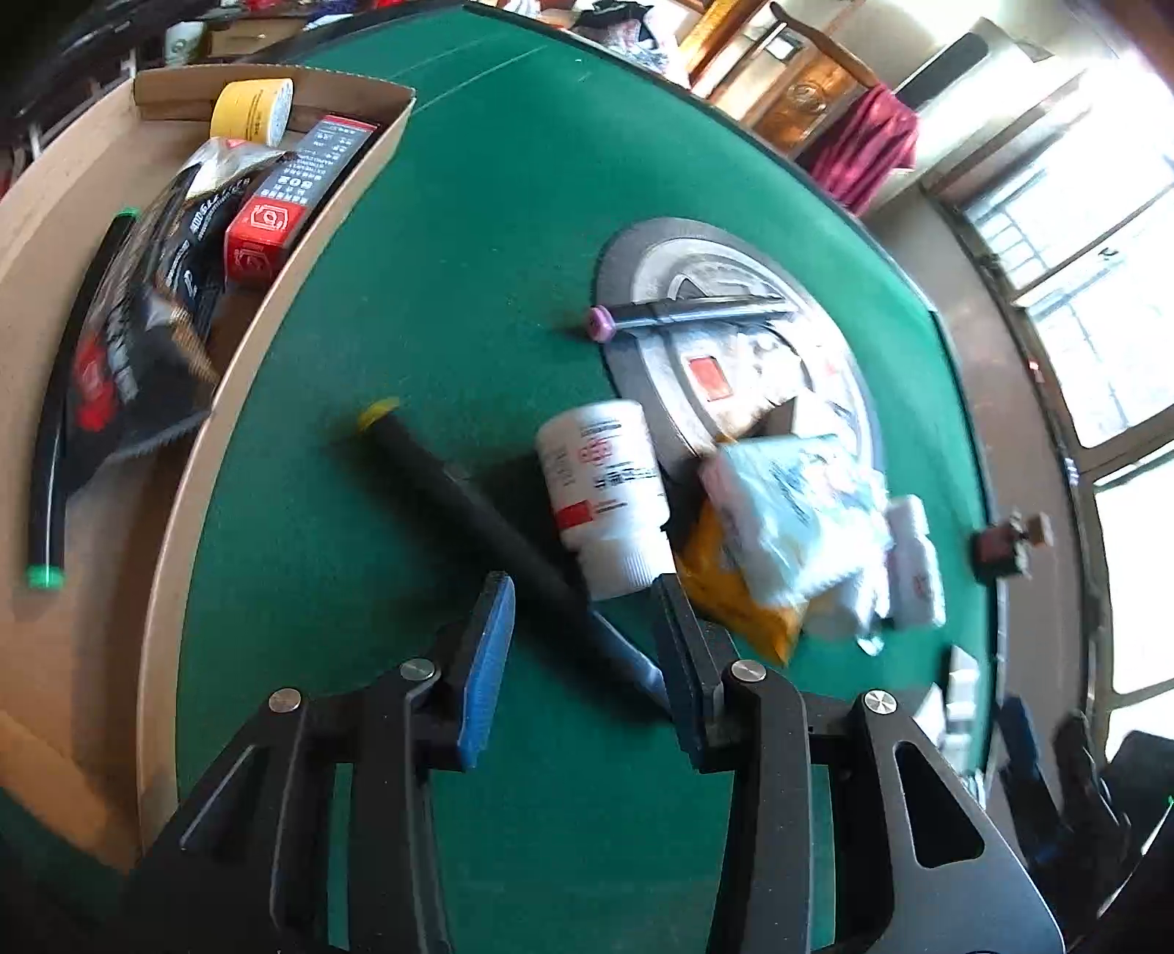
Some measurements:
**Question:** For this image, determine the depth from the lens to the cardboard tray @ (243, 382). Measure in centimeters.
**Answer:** 10.2 cm.

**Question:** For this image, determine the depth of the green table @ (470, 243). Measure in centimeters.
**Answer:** 17.4 cm.

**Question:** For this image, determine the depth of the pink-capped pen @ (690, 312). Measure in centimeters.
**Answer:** 19.8 cm.

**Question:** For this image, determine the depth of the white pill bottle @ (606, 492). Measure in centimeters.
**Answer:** 12.5 cm.

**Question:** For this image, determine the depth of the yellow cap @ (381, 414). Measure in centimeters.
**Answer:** 12.7 cm.

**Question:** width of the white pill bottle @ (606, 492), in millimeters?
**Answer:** 33 mm.

